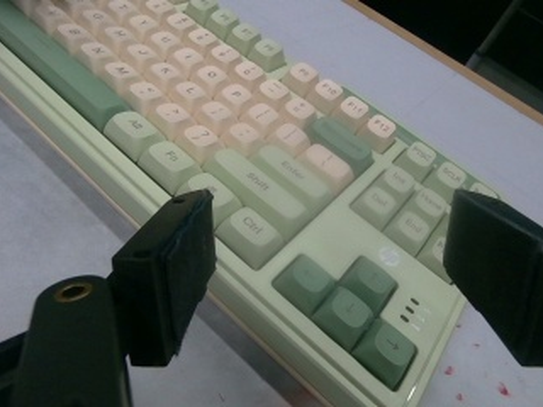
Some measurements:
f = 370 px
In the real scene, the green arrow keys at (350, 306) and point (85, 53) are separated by 0.173 m, point to point.
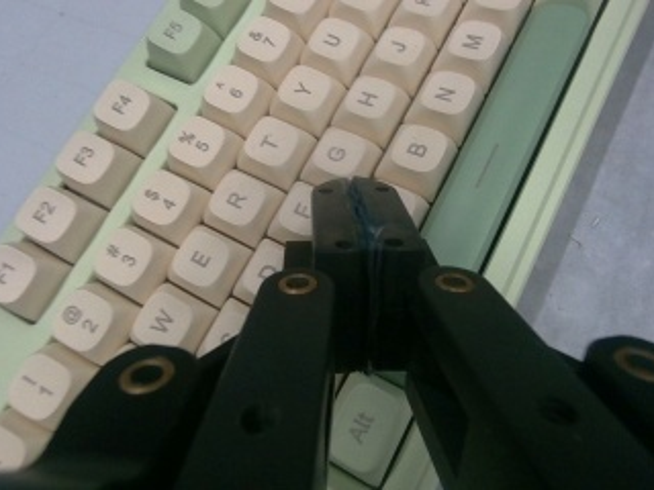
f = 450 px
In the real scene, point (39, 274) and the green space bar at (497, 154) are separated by 0.127 m, point to point.
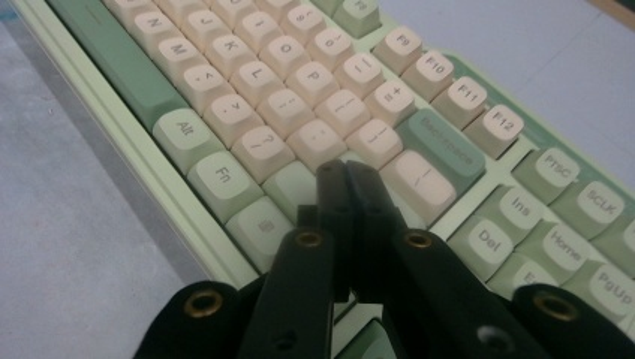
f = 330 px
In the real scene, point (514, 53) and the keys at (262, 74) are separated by 0.194 m, point to point.
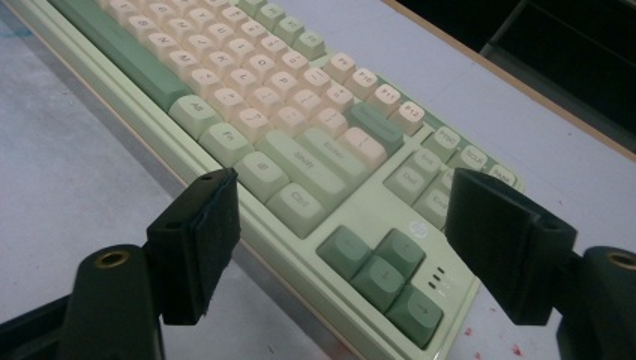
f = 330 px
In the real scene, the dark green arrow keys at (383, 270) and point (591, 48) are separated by 1.591 m, point to point.
